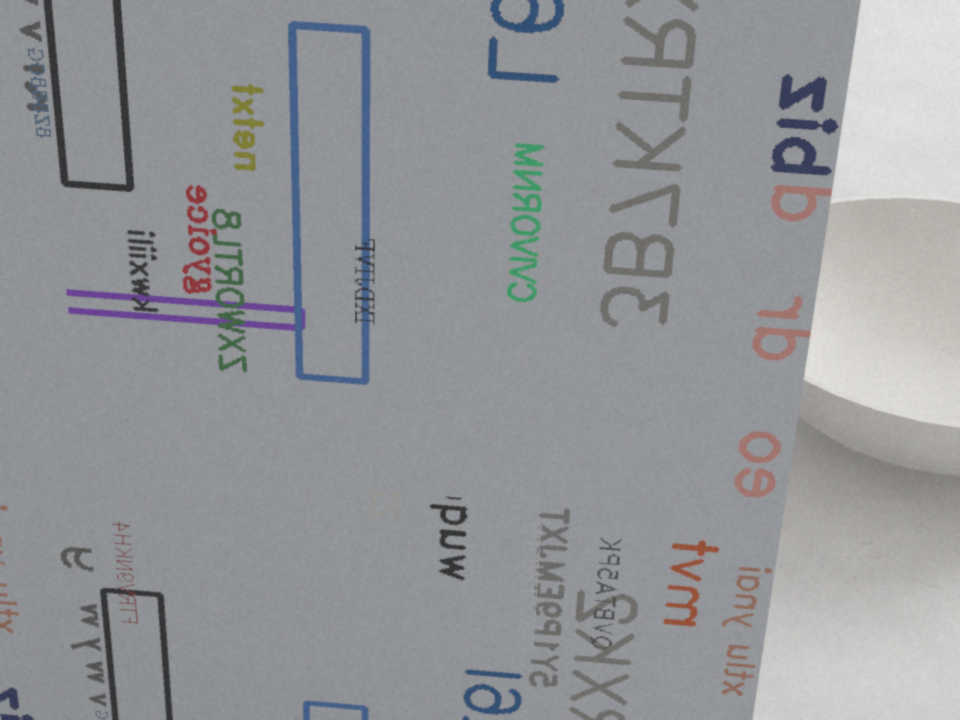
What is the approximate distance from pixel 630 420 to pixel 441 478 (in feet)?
0.151

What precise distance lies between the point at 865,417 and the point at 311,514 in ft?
0.878

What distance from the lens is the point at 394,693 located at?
18.14 inches

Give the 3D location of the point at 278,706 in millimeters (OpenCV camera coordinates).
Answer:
(-50, 86, 467)

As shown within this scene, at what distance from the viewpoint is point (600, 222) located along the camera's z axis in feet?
1.268

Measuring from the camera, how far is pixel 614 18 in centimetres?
36.3

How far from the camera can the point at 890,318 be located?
0.763 m

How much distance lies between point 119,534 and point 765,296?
163 mm

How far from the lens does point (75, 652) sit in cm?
46.3

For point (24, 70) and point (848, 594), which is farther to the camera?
point (848, 594)

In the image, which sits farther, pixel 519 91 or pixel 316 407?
pixel 316 407

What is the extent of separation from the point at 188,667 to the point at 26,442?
73mm

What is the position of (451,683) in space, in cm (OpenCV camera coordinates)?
(-0.7, 7.9, 45.7)

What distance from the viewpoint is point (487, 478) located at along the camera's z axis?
0.424 metres

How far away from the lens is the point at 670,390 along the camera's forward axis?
407 millimetres

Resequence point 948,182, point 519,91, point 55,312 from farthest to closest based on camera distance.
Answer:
point 948,182
point 55,312
point 519,91

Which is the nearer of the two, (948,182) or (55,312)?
(55,312)

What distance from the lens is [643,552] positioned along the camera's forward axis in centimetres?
43.1

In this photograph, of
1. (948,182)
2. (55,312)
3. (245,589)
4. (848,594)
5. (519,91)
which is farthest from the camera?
(948,182)

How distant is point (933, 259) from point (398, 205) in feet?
1.419

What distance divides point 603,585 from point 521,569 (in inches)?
0.77

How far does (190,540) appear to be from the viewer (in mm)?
441

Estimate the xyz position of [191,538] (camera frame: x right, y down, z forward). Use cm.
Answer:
(-6.8, 4.2, 44.1)
